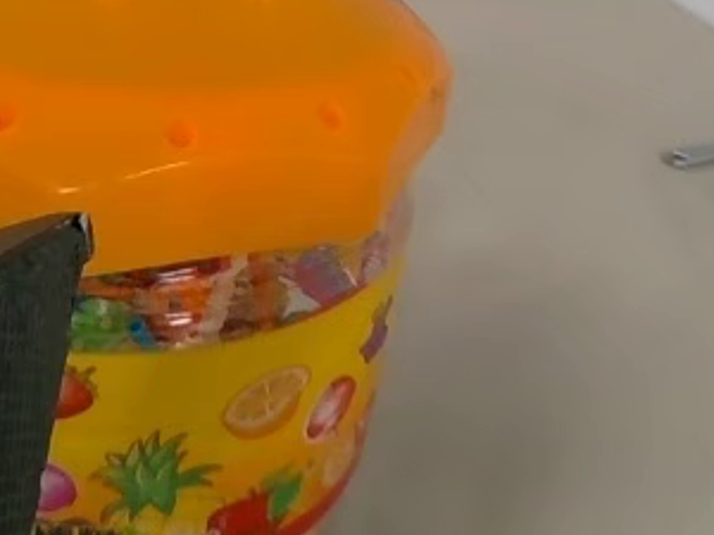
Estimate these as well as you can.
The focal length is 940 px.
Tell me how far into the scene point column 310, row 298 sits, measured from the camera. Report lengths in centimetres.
Around 17.5 cm.
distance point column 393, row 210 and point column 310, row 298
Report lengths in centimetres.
Around 2.6 cm.
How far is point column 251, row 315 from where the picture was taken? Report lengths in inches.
Around 6.7 in.
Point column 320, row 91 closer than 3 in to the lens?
No.
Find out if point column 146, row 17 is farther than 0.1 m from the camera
Yes.
